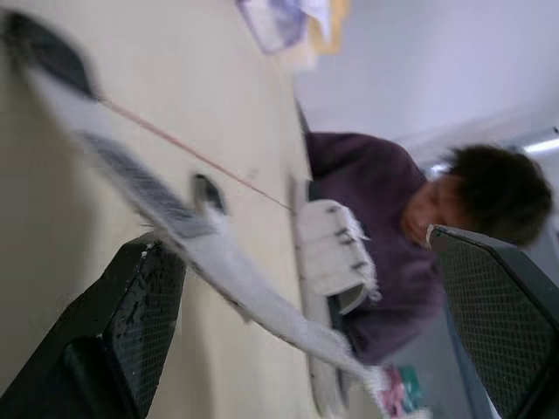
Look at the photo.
Camera distance of the spot at (345, 182)? Reply in plain English. From the viewpoint of this photo, the spot at (345, 182) is 90.5 centimetres away.
Identify whichever of the spot at (113, 268) and the spot at (79, 72) lies farther from the camera. Reply in plain English. When the spot at (113, 268) and the spot at (79, 72) are compared by camera distance, the farther is the spot at (79, 72).
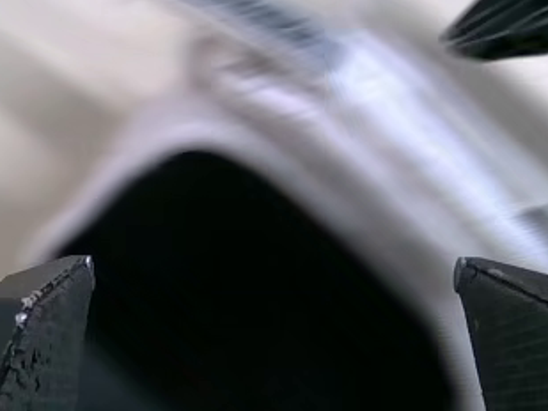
Camera distance of the spot at (9, 128)? Reply in plain English. From the viewpoint of this photo, the spot at (9, 128) is 16.8 centimetres away.
Identify whichever of the spot at (497, 16) and the spot at (22, 50) lies farther from the camera. Reply in plain English. When the spot at (497, 16) and the spot at (22, 50) are compared by camera distance, the farther is the spot at (497, 16).
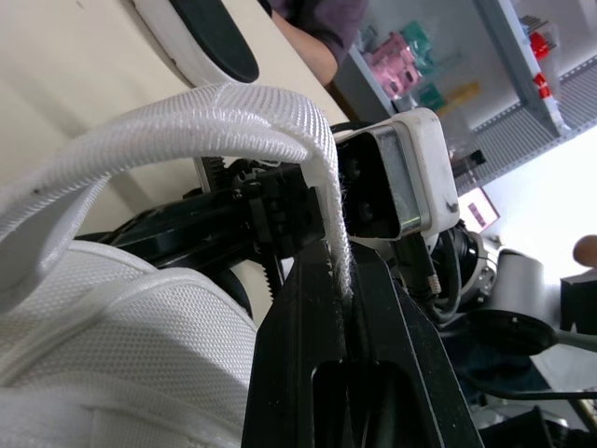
Camera distance of the spot at (415, 264)? Reply in plain English. From the viewpoint of this photo, the spot at (415, 264) is 14.9 centimetres away.
Identify whichever of the spot at (266, 238) and the spot at (44, 320) lies farther from the camera. Reply in plain English. When the spot at (266, 238) and the spot at (44, 320) are compared by camera distance, the farther is the spot at (266, 238).
